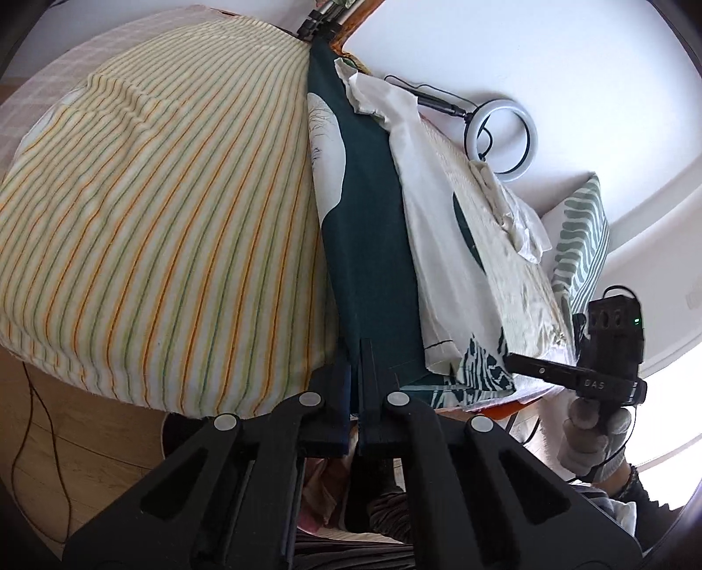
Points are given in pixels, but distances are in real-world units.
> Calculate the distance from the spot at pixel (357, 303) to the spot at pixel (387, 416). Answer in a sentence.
I'd say 0.079 m.
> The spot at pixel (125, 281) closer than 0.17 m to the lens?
yes
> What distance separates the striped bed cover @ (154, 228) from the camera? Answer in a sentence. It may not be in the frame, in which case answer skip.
It's about 0.099 m away.
